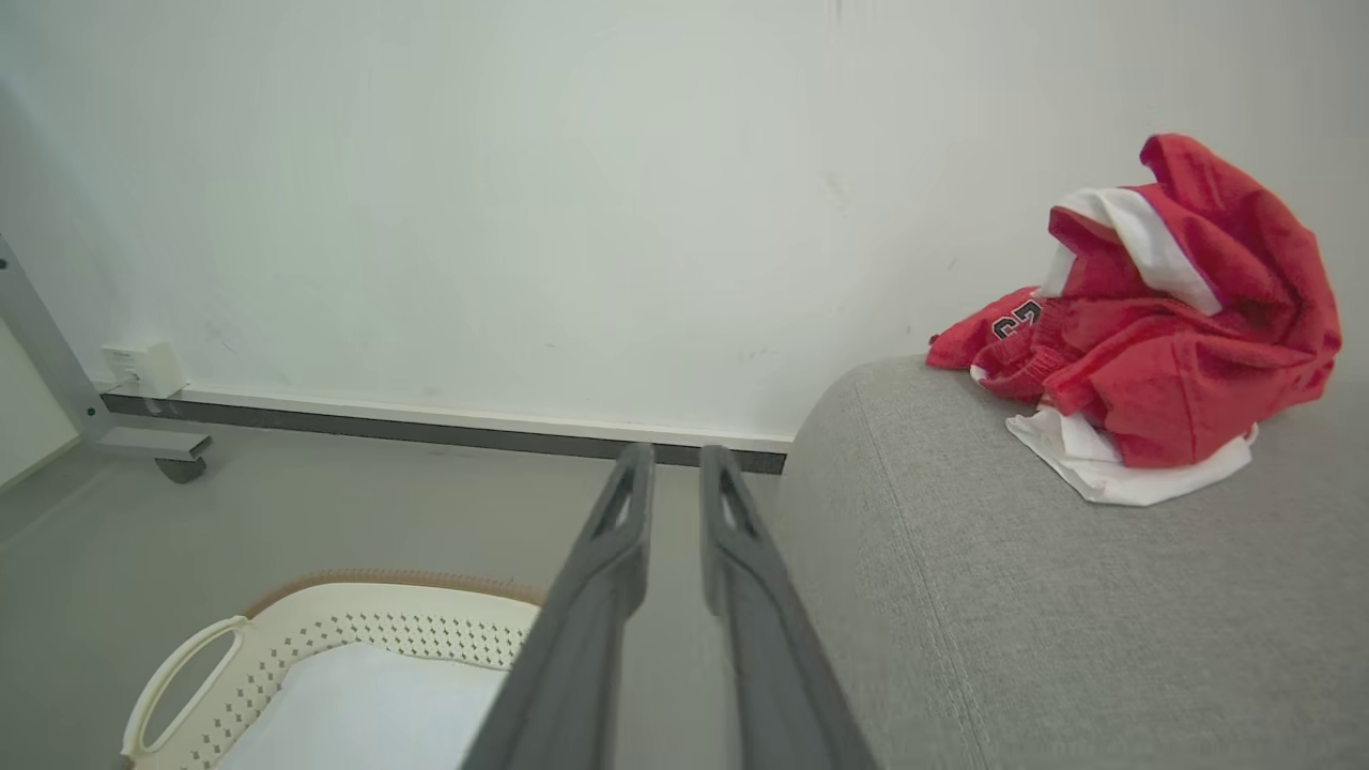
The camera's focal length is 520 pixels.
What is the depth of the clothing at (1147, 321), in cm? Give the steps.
Actual size ≈ 14.5 cm
Edges: (1048, 229), (1257, 424)
Apparent size = sqrt((1257 - 1048)^2 + (424 - 229)^2) = 286 px
Distance from the camera = focal length * actual size / apparent size = 520 * 14.5 / 286 = 26.4 cm
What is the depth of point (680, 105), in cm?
56.6
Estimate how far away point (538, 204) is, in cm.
64.1
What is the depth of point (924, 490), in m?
0.31
